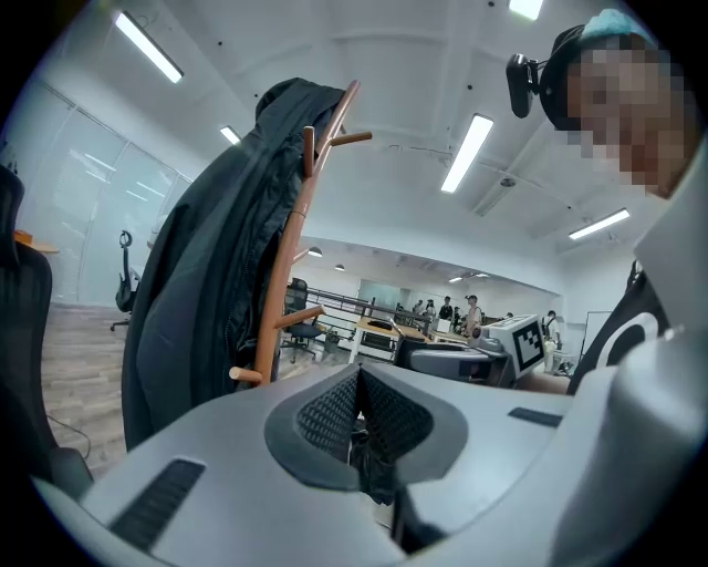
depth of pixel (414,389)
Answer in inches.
2.6
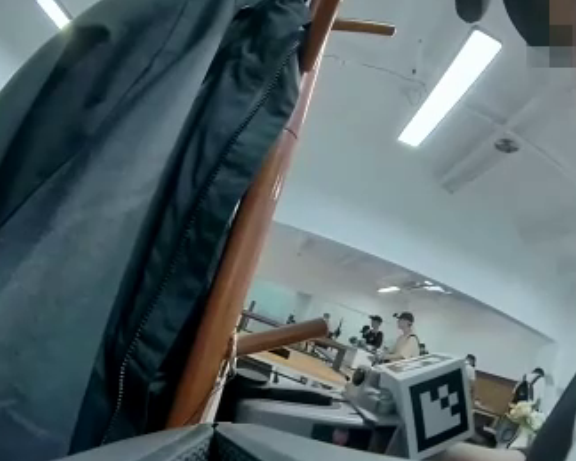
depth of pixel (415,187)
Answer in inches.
140.7
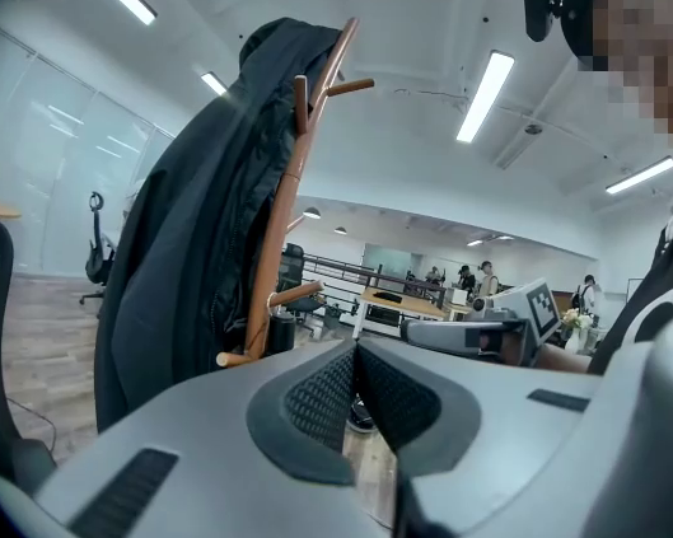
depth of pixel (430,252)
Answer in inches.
155.8
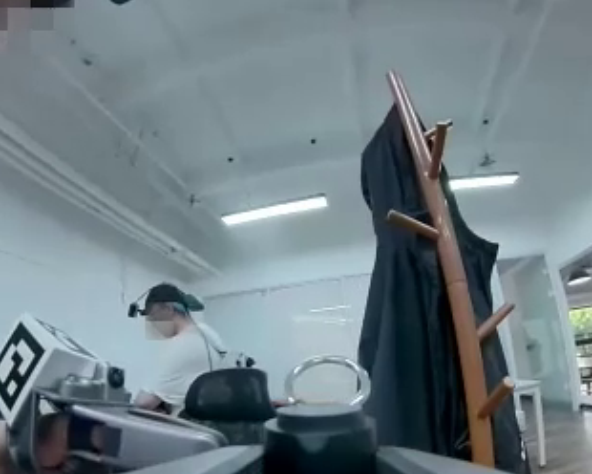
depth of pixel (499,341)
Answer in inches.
15.5
